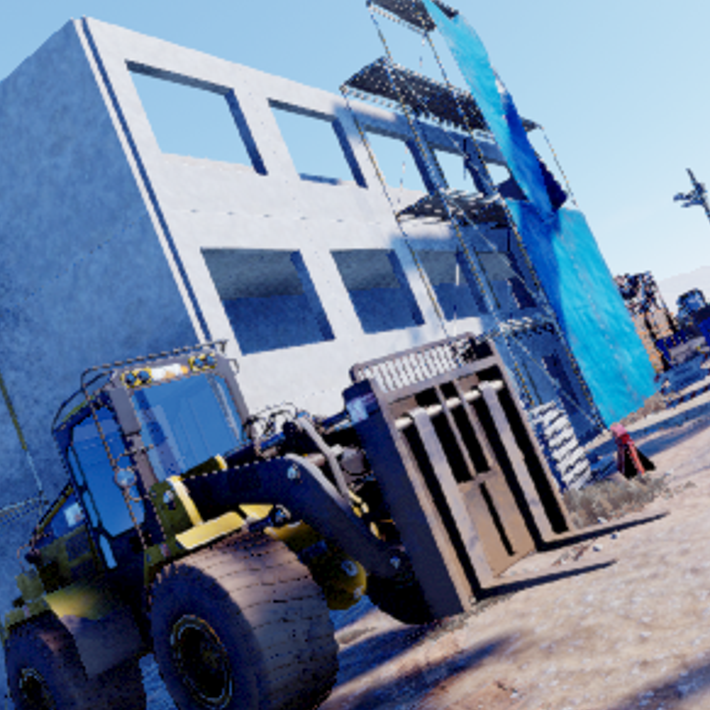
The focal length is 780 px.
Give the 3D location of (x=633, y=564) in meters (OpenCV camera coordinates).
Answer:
(3.00, 2.26, 8.07)

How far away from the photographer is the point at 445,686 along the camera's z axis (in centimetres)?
705

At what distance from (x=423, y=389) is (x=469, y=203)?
17023mm

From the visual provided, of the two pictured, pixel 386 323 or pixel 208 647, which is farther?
pixel 386 323

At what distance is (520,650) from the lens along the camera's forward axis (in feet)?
23.1

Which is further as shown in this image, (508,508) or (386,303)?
(386,303)

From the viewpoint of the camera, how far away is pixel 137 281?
605 inches

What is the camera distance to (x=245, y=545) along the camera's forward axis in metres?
8.03

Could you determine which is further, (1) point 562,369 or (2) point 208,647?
(1) point 562,369

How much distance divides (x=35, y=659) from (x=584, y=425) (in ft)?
64.3

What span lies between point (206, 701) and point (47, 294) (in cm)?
1085

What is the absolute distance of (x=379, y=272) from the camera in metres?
25.1

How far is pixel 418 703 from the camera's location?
6.99 m

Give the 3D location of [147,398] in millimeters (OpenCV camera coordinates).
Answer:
(-2694, 576, 11501)

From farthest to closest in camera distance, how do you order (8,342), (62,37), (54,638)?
(8,342) > (62,37) > (54,638)

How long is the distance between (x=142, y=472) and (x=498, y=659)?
489 cm

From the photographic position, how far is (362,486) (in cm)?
980

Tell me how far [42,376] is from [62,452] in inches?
247

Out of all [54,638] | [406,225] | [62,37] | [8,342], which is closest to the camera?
[54,638]

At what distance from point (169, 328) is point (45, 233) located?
3.59m

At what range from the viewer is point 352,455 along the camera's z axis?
8.58 metres

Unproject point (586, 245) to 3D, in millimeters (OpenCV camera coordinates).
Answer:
(9004, -4246, 28898)

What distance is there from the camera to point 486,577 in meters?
6.77
